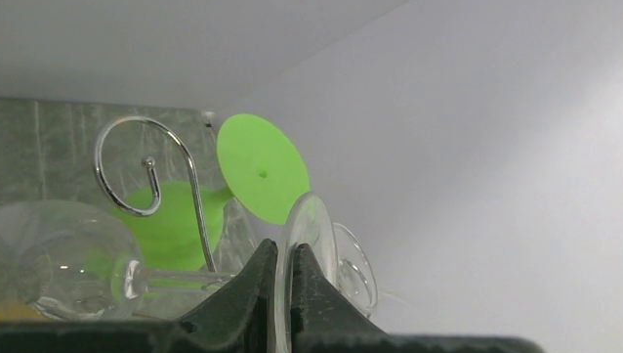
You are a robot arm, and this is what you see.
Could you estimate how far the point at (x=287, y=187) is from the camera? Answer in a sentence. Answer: The estimated depth of the point at (x=287, y=187) from the camera is 0.267 m.
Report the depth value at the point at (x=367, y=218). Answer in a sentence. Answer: The distance between the lens and the point at (x=367, y=218) is 0.768 m.
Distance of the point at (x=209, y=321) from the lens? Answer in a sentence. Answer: From where the picture was taken, the point at (x=209, y=321) is about 0.075 m away.
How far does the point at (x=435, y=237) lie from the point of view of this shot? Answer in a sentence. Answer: From the lens, the point at (x=435, y=237) is about 0.722 m away.
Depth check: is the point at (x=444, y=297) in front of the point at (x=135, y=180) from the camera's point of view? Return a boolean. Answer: False
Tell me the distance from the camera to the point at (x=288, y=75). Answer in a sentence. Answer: The point at (x=288, y=75) is at a depth of 0.800 m.
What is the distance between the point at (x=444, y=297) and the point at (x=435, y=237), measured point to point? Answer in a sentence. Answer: The Euclidean distance from the point at (x=444, y=297) to the point at (x=435, y=237) measures 0.108 m.
